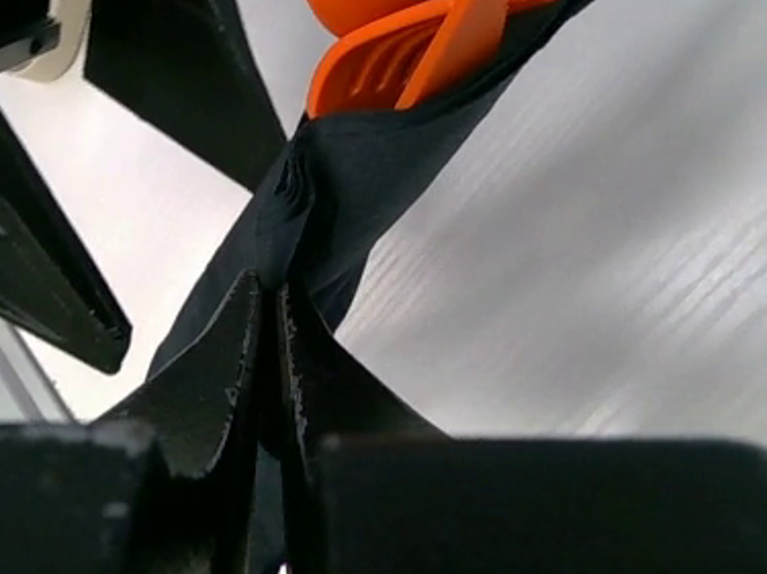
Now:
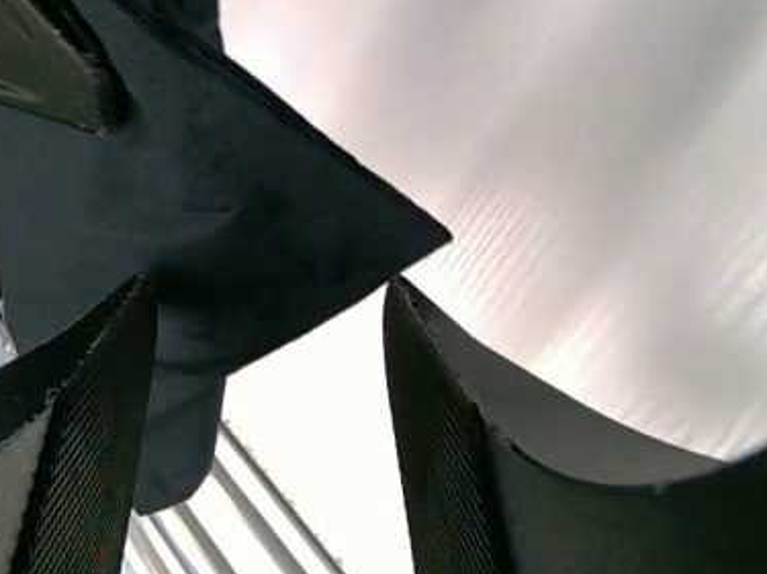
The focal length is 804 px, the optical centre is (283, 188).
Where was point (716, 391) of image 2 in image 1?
hidden
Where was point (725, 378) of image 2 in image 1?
hidden
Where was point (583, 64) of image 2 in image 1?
[502, 130]
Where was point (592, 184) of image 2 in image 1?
[500, 263]
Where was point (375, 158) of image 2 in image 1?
hidden
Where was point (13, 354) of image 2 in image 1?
out of view
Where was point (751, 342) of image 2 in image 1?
hidden
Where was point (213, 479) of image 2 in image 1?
hidden
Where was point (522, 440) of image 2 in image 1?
on the gripper
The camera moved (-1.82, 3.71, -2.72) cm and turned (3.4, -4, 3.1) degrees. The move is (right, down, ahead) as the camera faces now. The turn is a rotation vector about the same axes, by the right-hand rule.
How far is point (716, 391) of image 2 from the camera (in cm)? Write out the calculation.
Match in image 1: hidden, so can't triangulate
Estimated depth ≈ 25.1 cm
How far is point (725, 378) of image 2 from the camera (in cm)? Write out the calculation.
Match in image 1: hidden, so can't triangulate
Estimated depth ≈ 25.1 cm
